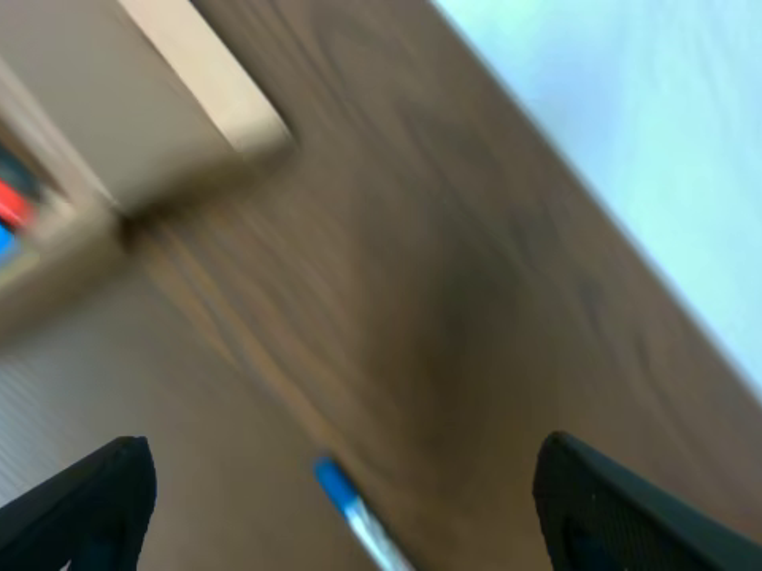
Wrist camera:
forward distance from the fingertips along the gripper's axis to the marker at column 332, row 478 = 196 millimetres.
